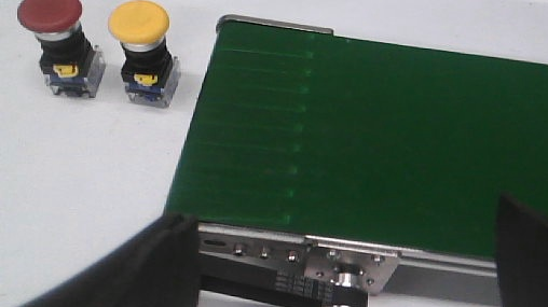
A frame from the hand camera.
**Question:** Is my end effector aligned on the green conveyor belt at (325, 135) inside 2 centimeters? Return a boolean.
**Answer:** False

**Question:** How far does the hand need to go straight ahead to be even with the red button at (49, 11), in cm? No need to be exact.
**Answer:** 25 centimeters.

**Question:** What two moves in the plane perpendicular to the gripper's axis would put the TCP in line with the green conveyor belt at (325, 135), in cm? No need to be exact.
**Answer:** Left by 1 centimeter and down by 5 centimeters.

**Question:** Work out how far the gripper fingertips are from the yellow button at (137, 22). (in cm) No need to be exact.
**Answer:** 29 centimeters.

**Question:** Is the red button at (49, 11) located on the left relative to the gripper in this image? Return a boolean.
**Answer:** True

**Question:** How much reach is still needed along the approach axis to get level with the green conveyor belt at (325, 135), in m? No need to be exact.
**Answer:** 0.20 meters.

